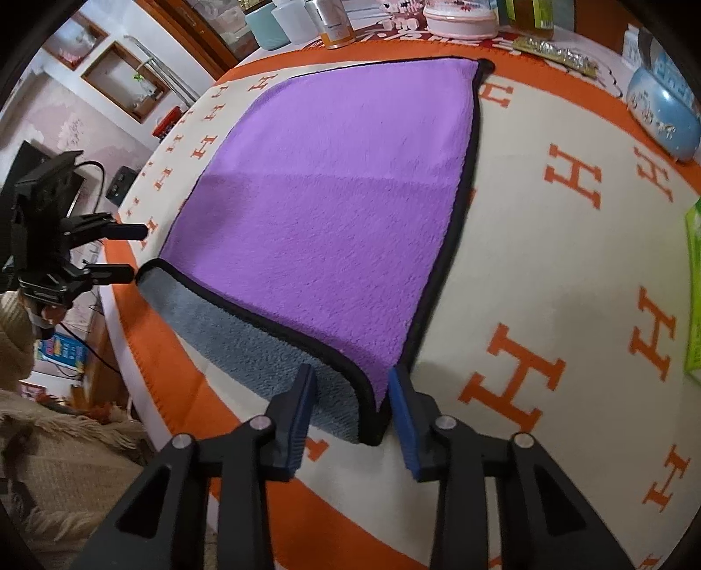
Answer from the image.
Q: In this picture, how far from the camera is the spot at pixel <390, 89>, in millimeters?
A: 189 millimeters
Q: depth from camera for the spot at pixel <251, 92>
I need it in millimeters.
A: 309 millimeters
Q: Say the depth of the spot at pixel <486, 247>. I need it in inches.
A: 5.3 inches
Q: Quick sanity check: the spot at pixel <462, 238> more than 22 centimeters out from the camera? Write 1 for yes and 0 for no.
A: 0
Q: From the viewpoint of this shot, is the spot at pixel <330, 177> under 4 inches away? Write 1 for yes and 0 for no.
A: 0
